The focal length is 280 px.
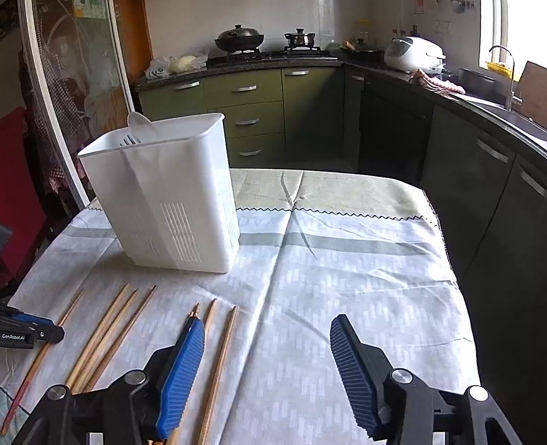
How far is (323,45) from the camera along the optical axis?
1.866 metres

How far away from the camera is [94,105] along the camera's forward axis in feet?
3.220

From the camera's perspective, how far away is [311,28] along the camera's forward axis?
1.775m

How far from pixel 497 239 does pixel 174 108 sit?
171.9 centimetres

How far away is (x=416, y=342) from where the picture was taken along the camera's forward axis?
0.214 meters

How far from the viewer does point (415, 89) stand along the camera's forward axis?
0.893m

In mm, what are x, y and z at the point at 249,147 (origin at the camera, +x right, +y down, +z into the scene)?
(-154, -498, 1805)

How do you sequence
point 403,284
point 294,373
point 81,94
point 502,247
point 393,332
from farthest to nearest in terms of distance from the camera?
1. point 81,94
2. point 502,247
3. point 403,284
4. point 393,332
5. point 294,373

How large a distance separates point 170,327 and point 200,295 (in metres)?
0.047

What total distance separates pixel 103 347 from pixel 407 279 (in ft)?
1.077

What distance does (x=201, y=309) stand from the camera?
260 mm

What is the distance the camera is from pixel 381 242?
0.319 metres

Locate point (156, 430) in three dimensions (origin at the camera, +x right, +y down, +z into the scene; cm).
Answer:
(-3.2, 5.5, 5.5)

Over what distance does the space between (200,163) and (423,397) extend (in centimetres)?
20.6

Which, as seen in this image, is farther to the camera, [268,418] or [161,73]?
[161,73]

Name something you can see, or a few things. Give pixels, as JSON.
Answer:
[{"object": "sink", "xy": [539, 134]}]

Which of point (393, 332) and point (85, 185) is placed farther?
point (85, 185)

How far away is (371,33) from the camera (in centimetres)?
170.2
